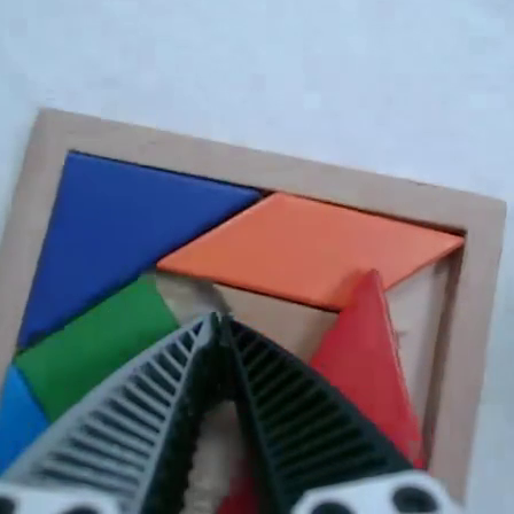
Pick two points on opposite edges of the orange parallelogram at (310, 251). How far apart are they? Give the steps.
Actual size ≈ 2.7 cm
Edges: (298, 303), (322, 201)
Apparent size = √((322 − 298)² + (303 − 201)²) = 105 px
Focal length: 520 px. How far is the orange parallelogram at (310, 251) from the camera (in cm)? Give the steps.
Depth = focal length × actual size ÷ apparent size = 520 × 2.7 ÷ 105 = 13.4 cm
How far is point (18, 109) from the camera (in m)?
0.14
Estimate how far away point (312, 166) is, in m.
0.14
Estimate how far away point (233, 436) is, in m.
0.13
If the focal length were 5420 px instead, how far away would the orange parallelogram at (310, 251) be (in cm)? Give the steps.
Depth = focal length × actual size ÷ apparent size = 5420 × 2.7 ÷ 105 = 139.4 cm
